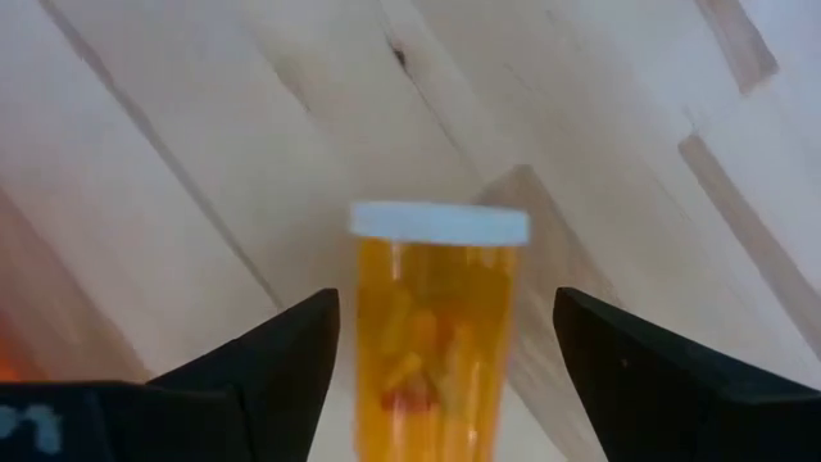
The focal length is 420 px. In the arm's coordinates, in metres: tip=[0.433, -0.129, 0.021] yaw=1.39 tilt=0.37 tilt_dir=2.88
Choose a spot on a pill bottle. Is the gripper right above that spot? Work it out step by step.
Pill bottle: pixel (436, 347)
Spot straight below the gripper: (446, 300)
Offset right in the image ≈ -0.003 m
Offset up in the image ≈ -0.014 m
Image right, in the arm's axes = (cos(yaw), sin(yaw)) = (cos(1.39), sin(1.39)) = (0.180, 0.984)
Image up, in the arm's axes = (-sin(yaw), cos(yaw)) = (-0.984, 0.180)
Move = offset right · image right + offset up · image up = -0.003 · (0.180, 0.984) + (-0.014) · (-0.984, 0.180) = (0.013, -0.005) m
New position = tip + move = (0.433, -0.129) + (0.013, -0.005) = (0.446, -0.134) m
Distance to move = √(0.013² + (-0.005)²) = 0.014 m
Lined up (within 0.02 m)? 0.014 < 0.02, so yes
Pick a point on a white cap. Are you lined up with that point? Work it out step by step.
White cap: pixel (440, 223)
Spot straight below the gripper: (446, 300)
Offset right in the image ≈ -0.001 m
Offset up in the image ≈ 0.023 m
Image right, in the arm's axes = (cos(yaw), sin(yaw)) = (cos(1.39), sin(1.39)) = (0.180, 0.984)
Image up, in the arm's axes = (-sin(yaw), cos(yaw)) = (-0.984, 0.180)
Move = offset right · image right + offset up · image up = -0.001 · (0.180, 0.984) + 0.023 · (-0.984, 0.180) = (-0.023, 0.003) m
New position = tip + move = (0.433, -0.129) + (-0.023, 0.003) = (0.410, -0.126) m
Distance to move = √((-0.023)² + 0.003²) = 0.023 m
Lined up (within 0.02 m)? 0.023 ≥ 0.02, so no
